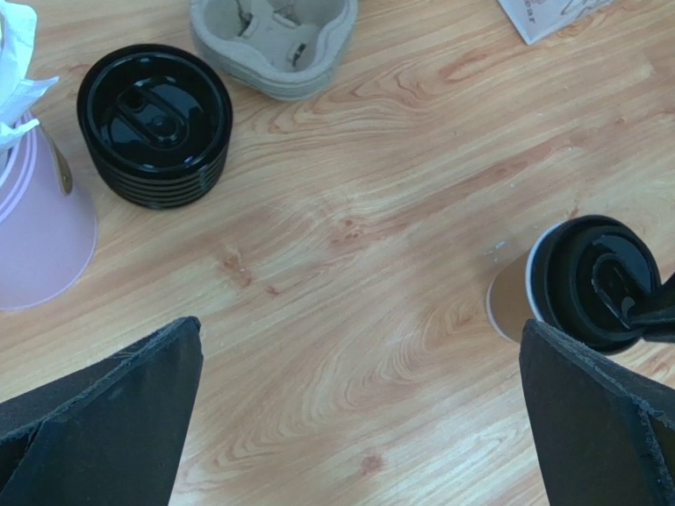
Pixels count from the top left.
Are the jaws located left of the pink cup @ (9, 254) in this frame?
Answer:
nope
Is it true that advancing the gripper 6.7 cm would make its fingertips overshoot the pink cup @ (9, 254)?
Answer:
nope
